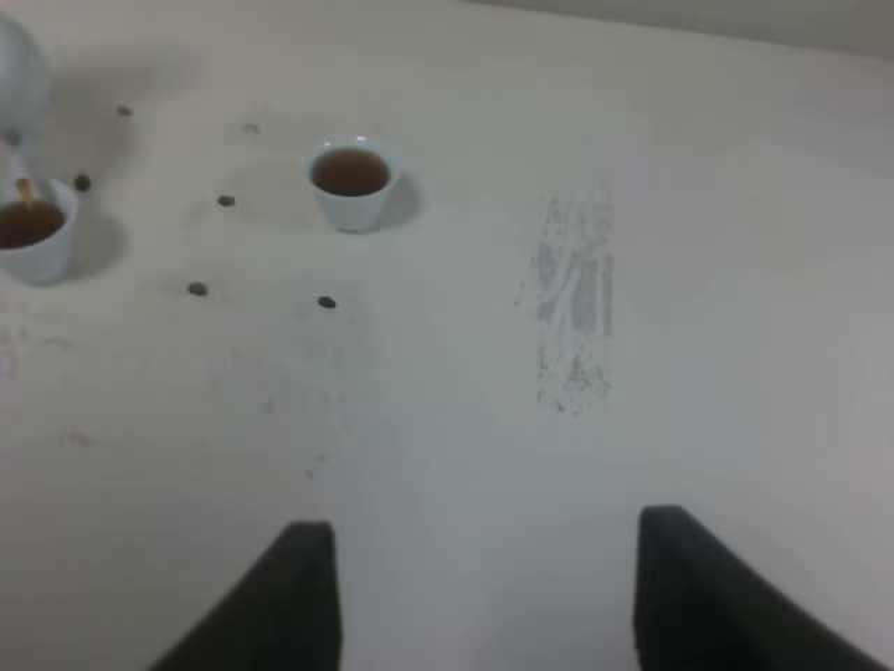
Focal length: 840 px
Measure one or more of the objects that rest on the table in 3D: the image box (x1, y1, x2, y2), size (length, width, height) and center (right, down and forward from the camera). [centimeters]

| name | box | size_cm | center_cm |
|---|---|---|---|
| white cup | [305, 136, 401, 232] | [5.1, 4.9, 3.9] | [-5.2, -8.1, 48.0] |

